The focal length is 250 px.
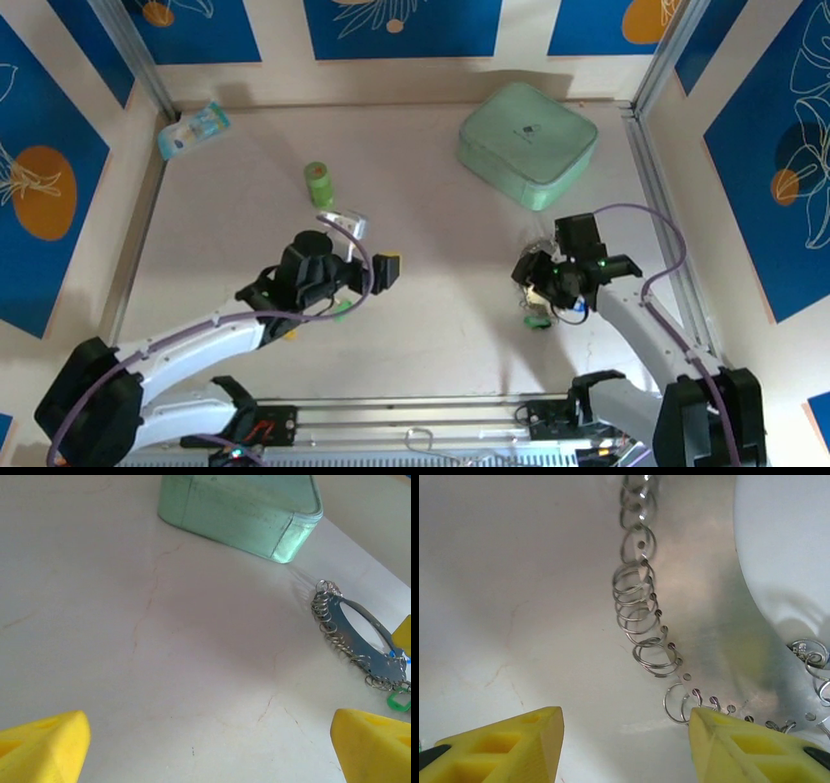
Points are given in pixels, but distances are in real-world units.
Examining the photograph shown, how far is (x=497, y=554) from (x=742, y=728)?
0.633ft

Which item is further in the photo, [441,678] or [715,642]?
[441,678]

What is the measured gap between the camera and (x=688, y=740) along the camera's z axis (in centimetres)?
15.1

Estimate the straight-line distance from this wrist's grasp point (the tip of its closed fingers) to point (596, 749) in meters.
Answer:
0.108

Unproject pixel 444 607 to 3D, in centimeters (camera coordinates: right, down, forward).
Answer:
(-16.5, -2.0, 23.1)

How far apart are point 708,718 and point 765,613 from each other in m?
0.068

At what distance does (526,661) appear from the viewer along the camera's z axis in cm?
19.8

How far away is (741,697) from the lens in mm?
133

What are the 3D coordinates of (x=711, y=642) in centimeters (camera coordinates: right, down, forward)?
(4.7, 0.7, 13.4)

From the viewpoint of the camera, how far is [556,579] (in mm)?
170

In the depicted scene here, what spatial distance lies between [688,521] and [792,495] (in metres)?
0.045

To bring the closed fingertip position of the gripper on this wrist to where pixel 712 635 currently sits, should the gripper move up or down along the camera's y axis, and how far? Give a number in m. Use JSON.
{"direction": "up", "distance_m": 0.030}

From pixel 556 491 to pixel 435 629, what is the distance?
0.615 ft

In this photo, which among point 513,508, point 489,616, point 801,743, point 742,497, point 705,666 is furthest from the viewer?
point 489,616

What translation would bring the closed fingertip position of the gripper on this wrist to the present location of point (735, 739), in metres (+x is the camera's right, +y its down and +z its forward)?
(0.030, -0.003, -0.024)

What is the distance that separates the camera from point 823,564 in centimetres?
10.8

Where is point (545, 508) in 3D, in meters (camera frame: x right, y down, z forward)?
(-0.051, -0.078, 0.162)

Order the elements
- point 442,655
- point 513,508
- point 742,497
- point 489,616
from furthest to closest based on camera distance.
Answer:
point 442,655, point 489,616, point 513,508, point 742,497

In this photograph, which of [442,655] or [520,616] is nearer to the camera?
[520,616]

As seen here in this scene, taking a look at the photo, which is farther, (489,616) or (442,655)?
(442,655)

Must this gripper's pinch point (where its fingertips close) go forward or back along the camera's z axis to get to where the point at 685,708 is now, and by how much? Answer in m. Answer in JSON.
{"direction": "forward", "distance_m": 0.054}

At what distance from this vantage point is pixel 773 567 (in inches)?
4.55

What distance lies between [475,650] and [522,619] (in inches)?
2.73

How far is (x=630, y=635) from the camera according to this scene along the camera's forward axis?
15.4cm

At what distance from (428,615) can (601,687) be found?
0.198m

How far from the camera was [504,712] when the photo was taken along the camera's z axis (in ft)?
0.732

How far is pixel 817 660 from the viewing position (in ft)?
0.376
